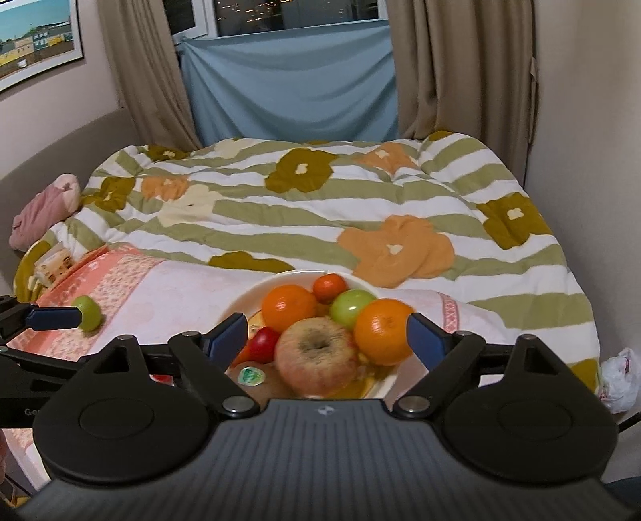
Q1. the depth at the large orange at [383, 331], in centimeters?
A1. 23 centimeters

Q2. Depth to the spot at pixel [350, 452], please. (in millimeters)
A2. 44 millimeters

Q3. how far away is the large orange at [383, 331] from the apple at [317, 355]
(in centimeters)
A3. 6 centimeters

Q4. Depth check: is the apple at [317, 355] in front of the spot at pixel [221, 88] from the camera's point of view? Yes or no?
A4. yes

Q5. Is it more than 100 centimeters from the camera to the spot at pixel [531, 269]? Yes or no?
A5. no

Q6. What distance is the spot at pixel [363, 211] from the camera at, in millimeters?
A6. 803 millimeters

